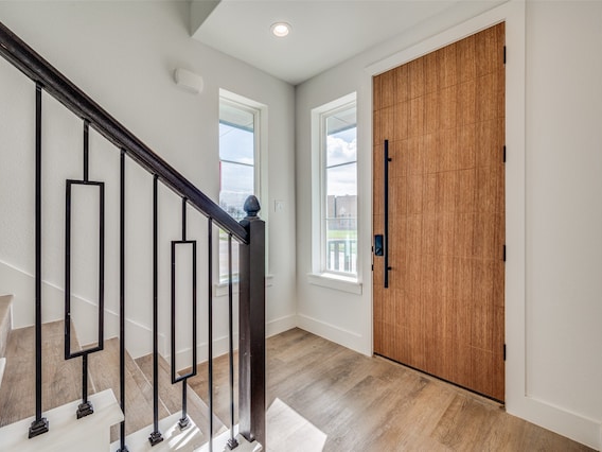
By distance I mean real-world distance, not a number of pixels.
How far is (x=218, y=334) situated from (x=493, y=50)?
108 inches

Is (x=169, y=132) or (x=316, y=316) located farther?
(x=316, y=316)

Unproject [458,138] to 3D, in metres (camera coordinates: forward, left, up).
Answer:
(1.93, -1.02, 0.57)

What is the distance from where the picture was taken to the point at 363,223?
2.46 meters

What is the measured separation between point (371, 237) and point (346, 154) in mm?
838

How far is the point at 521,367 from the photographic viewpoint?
1725 mm

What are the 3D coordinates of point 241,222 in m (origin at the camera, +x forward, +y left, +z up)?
(1.17, 0.25, 0.02)

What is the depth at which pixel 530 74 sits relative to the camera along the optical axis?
1.69 metres

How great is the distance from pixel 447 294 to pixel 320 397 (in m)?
1.09

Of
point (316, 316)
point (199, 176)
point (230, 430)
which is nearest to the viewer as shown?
point (230, 430)

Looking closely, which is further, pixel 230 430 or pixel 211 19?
pixel 211 19

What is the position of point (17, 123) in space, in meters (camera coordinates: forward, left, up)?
(1.48, 1.53, 0.55)

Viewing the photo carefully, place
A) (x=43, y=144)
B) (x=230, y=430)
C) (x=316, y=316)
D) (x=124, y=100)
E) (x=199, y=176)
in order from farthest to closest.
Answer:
1. (x=316, y=316)
2. (x=199, y=176)
3. (x=124, y=100)
4. (x=43, y=144)
5. (x=230, y=430)

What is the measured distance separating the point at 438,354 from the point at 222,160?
7.42 feet

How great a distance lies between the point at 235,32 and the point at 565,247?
250 cm

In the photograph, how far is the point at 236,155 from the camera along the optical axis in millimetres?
2620

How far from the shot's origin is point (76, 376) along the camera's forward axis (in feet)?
3.68

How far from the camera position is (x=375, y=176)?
235 centimetres

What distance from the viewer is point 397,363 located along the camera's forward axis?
228 cm

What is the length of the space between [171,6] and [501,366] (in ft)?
10.7

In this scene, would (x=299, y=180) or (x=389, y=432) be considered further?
(x=299, y=180)

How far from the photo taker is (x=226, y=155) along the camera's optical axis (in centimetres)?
254

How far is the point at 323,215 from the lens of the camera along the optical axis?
2915 mm
